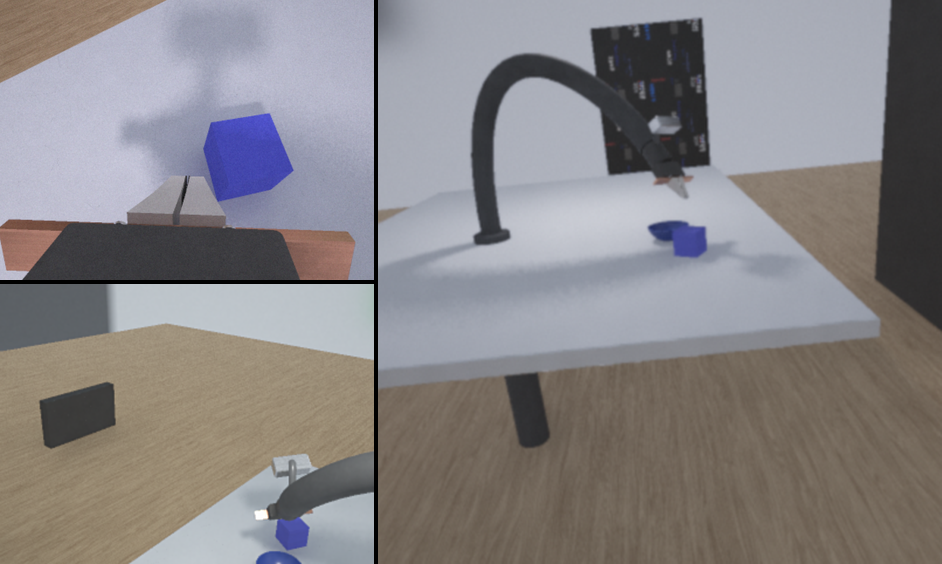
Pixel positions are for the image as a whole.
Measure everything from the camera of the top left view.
I want to know how far the cube @ column 245, row 156 is from the camera. Use centimetres. Leave out the unit.

20.1

Please determine how far apart point column 131, row 75 and the cube @ column 245, row 156 are. Use centimetres. Leave out the unit.

15.7

If I'm looking through this camera, how far away is point column 321, row 55 in centimetres? Leave out the unit.

32.3

distance from camera to point column 53, row 148 in centimetres? Leave out the unit.

24.9

Who's farther from the camera here, point column 131, row 75 or point column 115, row 6?

point column 115, row 6

